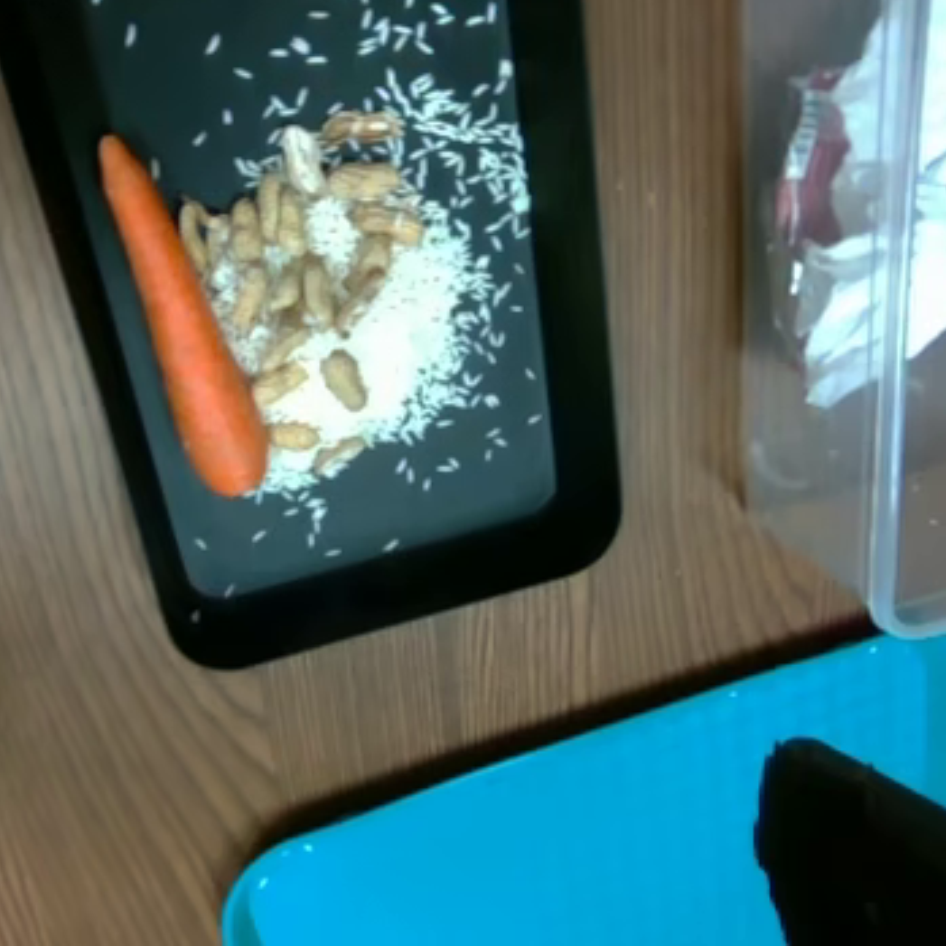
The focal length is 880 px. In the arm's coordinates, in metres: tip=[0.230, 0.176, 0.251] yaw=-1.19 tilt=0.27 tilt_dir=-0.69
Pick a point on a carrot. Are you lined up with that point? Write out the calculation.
Carrot: at (218, 418)
Where the gripper would land: (184, 346)
Offset right in the image ≈ 0.011 m
Offset up in the image ≈ -0.027 m
Image right, in the arm's axes = (cos(yaw), sin(yaw)) = (cos(-1.19), sin(-1.19)) = (0.372, -0.928)
Image up, in the arm's axes = (-sin(yaw), cos(yaw)) = (0.928, 0.372)
Move = offset right × image right + offset up × image up = 0.011 × (0.372, -0.928) + (-0.027) × (0.928, 0.372) = (-0.021, -0.020) m
New position = tip + move = (0.230, 0.176) + (-0.021, -0.020) = (0.209, 0.156) m
Distance to move = √((-0.021)² + (-0.020)²) = 0.029 m
Lined up (within 0.02 m)? 0.029 ≥ 0.02, so no
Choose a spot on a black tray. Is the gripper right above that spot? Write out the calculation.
Black tray: at (416, 551)
Where the gripper would land: (184, 346)
Offset right in the image ≈ 0.097 m
Offset up in the image ≈ -0.099 m
Image right, in the arm's axes = (cos(yaw), sin(yaw)) = (cos(-1.19), sin(-1.19)) = (0.372, -0.928)
Image up, in the arm's axes = (-sin(yaw), cos(yaw)) = (0.928, 0.372)
Move = offset right × image right + offset up × image up = 0.097 × (0.372, -0.928) + (-0.099) × (0.928, 0.372) = (-0.056, -0.127) m
New position = tip + move = (0.230, 0.176) + (-0.056, -0.127) = (0.174, 0.049) m
Distance to move = √((-0.056)² + (-0.127)²) = 0.139 m
Lined up (within 0.02 m)? 0.139 ≥ 0.02, so no
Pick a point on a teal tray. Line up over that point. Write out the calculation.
Teal tray: at (578, 847)
Where the gripper would land: (184, 346)
Offset right in the image ≈ 0.195 m
Offset up in the image ≈ -0.280 m
Image right, in the arm's axes = (cos(yaw), sin(yaw)) = (cos(-1.19), sin(-1.19)) = (0.372, -0.928)
Image up, in the arm's axes = (-sin(yaw), cos(yaw)) = (0.928, 0.372)
Move = offset right × image right + offset up × image up = 0.195 × (0.372, -0.928) + (-0.280) × (0.928, 0.372) = (-0.187, -0.285) m
New position = tip + move = (0.230, 0.176) + (-0.187, -0.285) = (0.043, -0.109) m
Distance to move = √((-0.187)² + (-0.285)²) = 0.341 m
Lined up before moving (within 0.02 m)? 0.341 ≥ 0.02, so no
